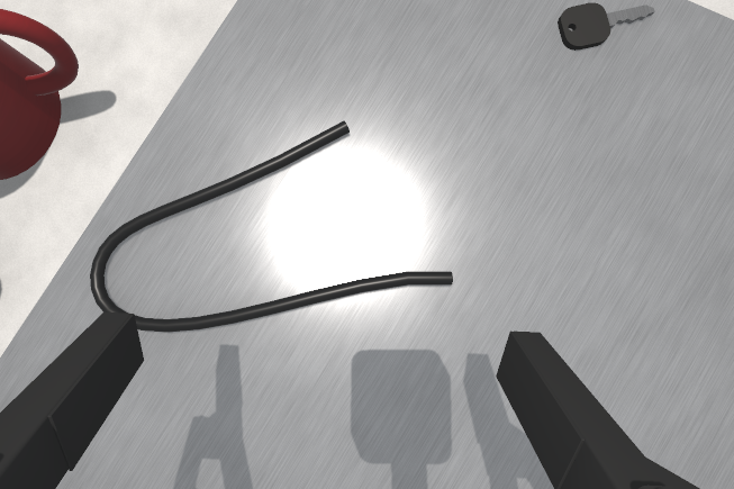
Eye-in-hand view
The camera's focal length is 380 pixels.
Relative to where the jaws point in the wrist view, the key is 95 mm up.
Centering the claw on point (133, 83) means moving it 113 mm left and 66 mm up.
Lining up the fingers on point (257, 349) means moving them 35 mm left and 54 mm down.
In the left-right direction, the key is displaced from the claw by 136 mm right.
